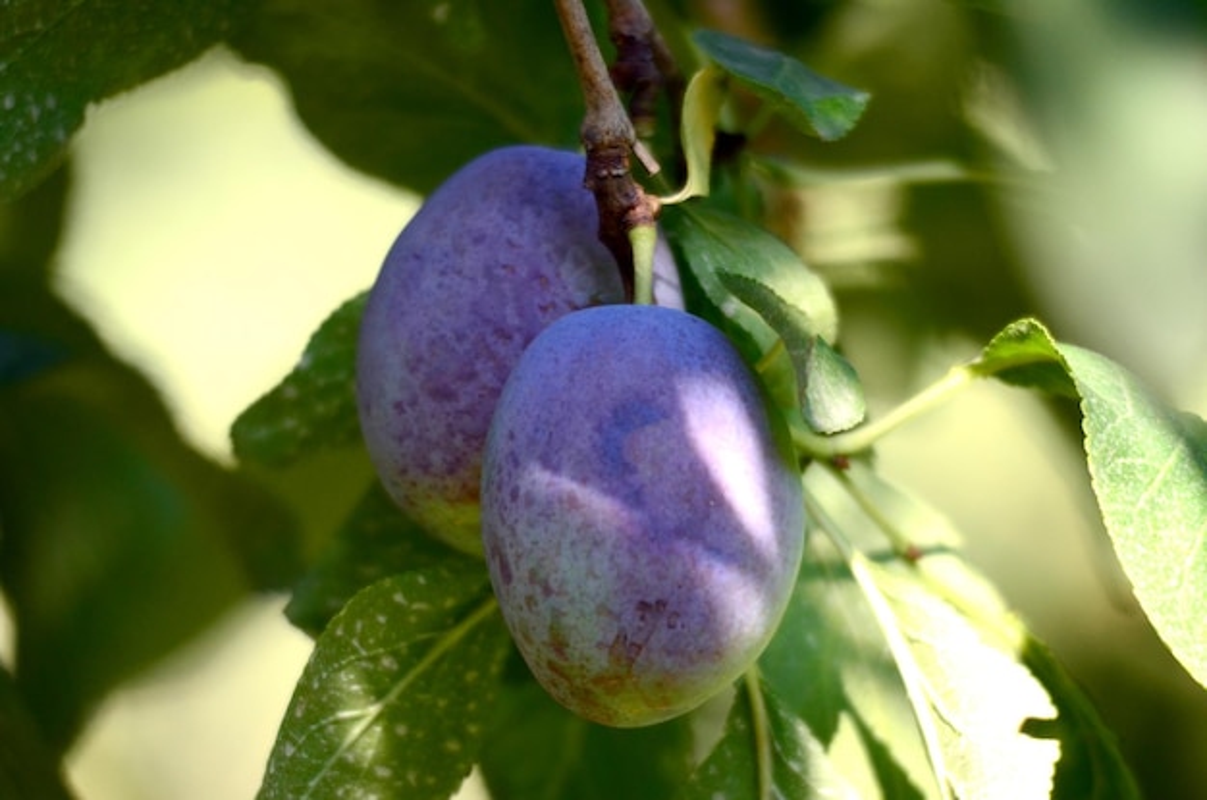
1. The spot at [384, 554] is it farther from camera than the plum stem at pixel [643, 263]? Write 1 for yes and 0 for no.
1
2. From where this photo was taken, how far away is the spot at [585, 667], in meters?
0.260 meters
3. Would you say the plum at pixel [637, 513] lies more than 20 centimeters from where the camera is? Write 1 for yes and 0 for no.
1
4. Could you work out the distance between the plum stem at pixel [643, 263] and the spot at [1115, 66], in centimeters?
12.3 centimeters
